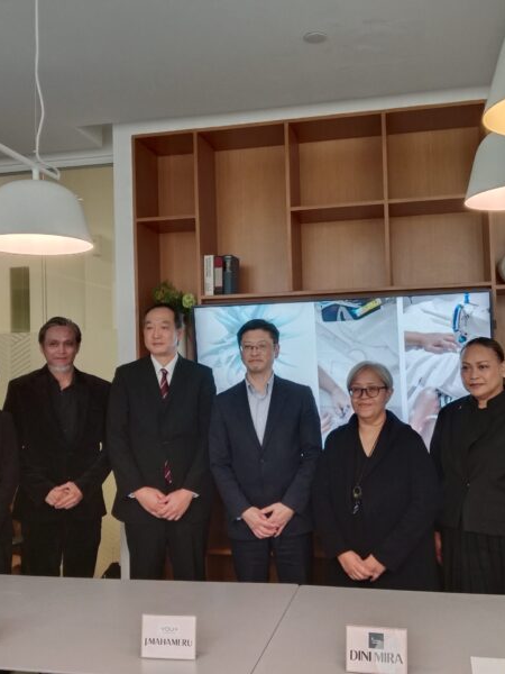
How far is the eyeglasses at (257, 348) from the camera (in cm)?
279.7
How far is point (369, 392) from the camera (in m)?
2.54
